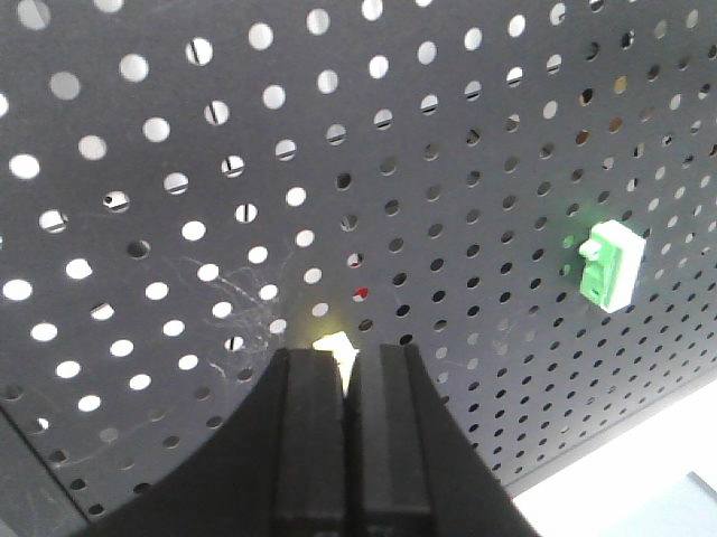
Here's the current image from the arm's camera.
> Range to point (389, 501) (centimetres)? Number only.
7.1
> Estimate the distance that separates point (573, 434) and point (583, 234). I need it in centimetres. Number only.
15.3
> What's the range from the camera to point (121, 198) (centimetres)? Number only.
15.1
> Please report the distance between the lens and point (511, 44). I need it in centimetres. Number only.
17.7
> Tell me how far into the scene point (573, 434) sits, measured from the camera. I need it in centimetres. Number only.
32.7
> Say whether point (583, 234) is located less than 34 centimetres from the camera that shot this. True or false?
True
